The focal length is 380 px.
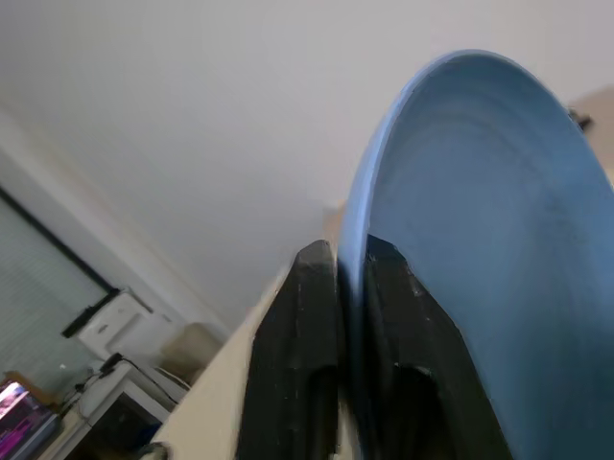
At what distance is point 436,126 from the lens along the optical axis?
0.135m

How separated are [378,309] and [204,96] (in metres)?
0.876

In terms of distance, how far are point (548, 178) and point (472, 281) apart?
73 millimetres

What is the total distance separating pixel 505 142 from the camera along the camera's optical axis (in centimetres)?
16.5

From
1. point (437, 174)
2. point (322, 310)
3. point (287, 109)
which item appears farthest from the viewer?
point (287, 109)

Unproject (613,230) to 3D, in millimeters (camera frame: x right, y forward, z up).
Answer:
(149, 179, 0)

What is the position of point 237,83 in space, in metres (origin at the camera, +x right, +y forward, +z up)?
(-0.138, 0.809, 0.313)

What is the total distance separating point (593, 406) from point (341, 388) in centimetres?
15.1

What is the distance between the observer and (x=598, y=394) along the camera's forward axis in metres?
0.157

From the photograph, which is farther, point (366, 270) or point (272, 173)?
point (272, 173)

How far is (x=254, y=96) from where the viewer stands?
0.811 meters

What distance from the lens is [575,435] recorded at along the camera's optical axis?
14.9cm

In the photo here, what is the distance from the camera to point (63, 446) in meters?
1.182

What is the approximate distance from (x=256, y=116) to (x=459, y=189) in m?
0.740

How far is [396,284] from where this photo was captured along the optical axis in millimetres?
70

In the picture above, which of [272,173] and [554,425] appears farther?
[272,173]

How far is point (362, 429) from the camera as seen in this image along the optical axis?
69 millimetres

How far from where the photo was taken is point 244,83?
0.804 m

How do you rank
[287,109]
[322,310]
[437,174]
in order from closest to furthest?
[322,310] → [437,174] → [287,109]

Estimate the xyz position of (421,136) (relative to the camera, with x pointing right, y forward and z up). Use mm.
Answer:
(41, 130, 32)

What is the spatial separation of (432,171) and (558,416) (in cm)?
11.7

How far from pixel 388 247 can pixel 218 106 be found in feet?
2.783

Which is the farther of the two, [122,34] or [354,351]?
[122,34]
